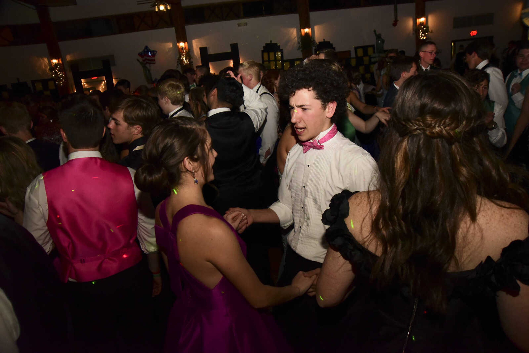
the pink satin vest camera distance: 5.4 feet
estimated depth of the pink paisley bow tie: 5.5 feet
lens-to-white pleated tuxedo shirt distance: 5.4 feet
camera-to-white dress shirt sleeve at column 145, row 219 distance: 6.1 feet
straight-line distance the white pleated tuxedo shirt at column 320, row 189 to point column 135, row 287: 2.8 feet
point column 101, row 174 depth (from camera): 5.5 feet
